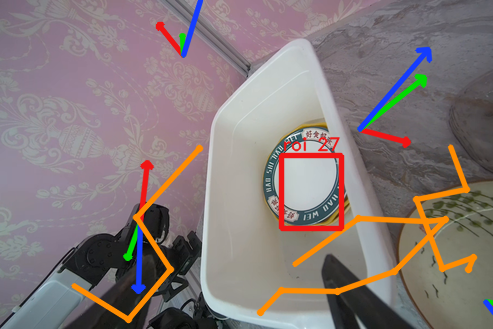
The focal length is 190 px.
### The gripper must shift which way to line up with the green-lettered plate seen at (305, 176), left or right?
right

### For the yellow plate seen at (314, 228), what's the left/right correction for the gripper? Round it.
right by 5 inches

